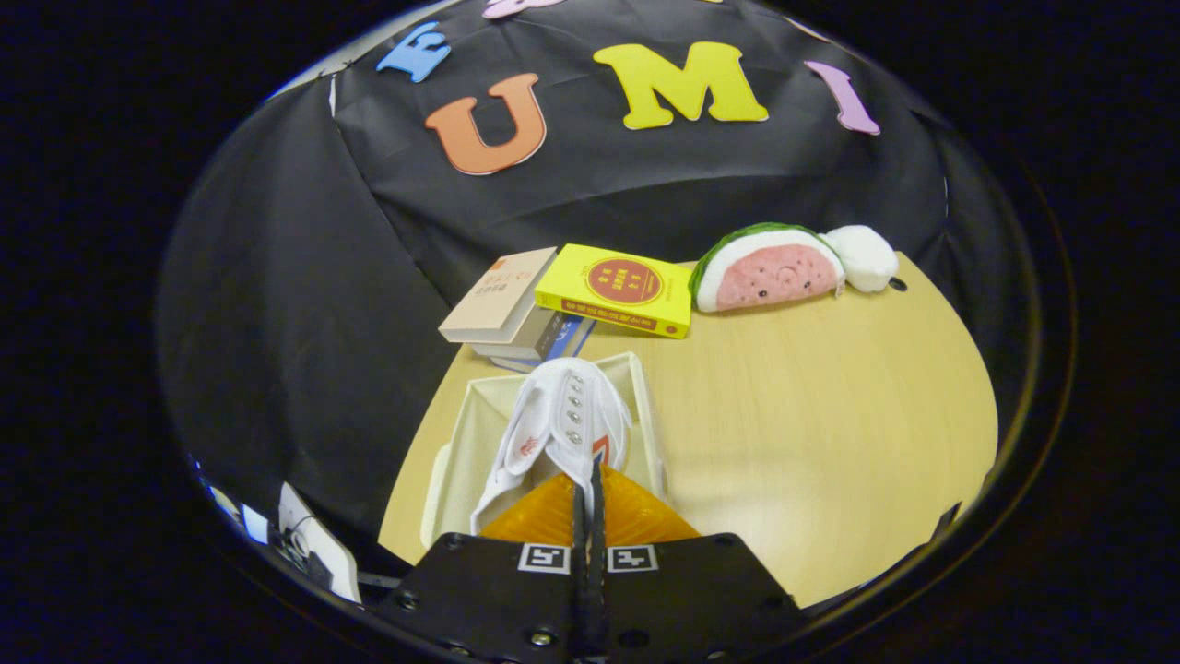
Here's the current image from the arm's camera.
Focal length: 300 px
Query: Say the depth of the box at (465, 457). In cm, please.
Result: ~25.6 cm
Query: please estimate depth for the yellow book
In cm, please.
Result: ~48.5 cm
Query: Sanity check: how long is the yellow book really? In cm, please.
Result: ~25.4 cm
